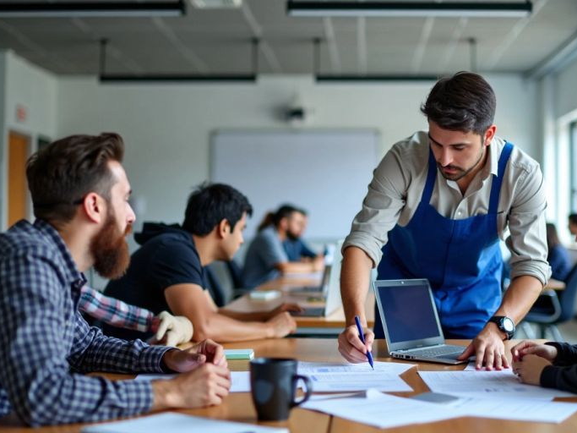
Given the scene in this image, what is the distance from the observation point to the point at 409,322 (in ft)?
6.41

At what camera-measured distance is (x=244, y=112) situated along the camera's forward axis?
954 cm

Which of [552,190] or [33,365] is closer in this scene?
[33,365]

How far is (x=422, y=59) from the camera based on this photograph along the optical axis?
8.35 meters

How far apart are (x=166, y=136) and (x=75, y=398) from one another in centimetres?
859

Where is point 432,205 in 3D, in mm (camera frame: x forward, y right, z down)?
(2222, 432, -34)

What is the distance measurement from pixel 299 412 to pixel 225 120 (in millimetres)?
8428

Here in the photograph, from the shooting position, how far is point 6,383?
1199mm

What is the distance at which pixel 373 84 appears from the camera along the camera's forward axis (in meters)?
9.33

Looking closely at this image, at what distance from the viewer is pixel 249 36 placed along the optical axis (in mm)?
7398

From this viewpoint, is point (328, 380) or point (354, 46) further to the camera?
point (354, 46)

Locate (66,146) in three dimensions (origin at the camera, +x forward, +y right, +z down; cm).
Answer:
(143, -42, -13)

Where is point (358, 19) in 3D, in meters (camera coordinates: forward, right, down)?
(6.66, 0.63, -1.77)

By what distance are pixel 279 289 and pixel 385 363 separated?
2.95m

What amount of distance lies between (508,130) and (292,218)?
10.9 feet

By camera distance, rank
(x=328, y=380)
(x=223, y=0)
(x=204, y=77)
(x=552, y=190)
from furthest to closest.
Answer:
(x=552, y=190), (x=204, y=77), (x=223, y=0), (x=328, y=380)

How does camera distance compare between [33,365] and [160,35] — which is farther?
[160,35]

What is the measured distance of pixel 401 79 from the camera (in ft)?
23.5

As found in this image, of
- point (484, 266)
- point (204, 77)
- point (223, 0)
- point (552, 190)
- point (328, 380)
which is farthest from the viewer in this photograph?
point (552, 190)

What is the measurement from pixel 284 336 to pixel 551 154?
7039 mm

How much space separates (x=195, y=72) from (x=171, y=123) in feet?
2.72

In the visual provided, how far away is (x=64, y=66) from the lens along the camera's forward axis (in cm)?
895

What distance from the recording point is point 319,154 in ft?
30.8
